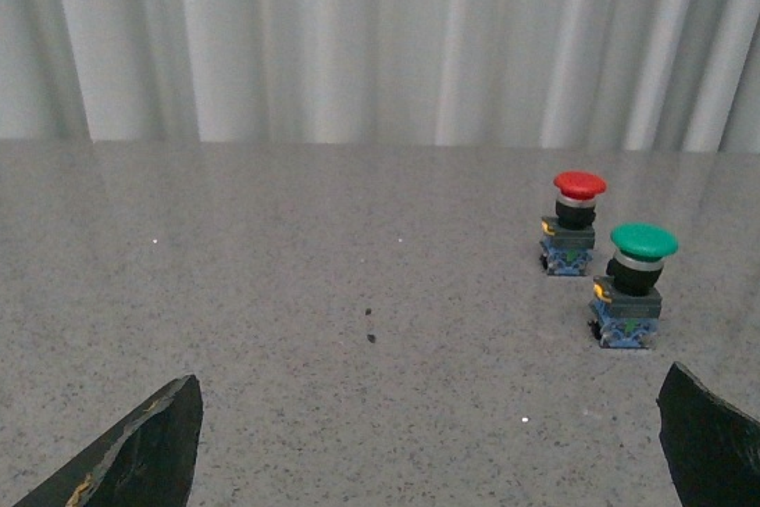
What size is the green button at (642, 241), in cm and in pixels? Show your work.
Real span ≈ 3.7 cm
Endpoints: (613, 241), (677, 241)
Span in pixels = 677 - 613 = 64 px
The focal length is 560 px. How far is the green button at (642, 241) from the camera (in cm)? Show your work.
Depth = focal length * real span / span in pixels = 560 * 3.7 / 64 = 32.4 cm
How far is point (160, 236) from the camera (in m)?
0.50
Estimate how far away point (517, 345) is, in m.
0.36
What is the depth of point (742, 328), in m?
0.38
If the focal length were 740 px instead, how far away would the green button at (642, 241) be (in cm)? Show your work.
Depth = focal length * real span / span in pixels = 740 * 3.7 / 64 = 42.8 cm
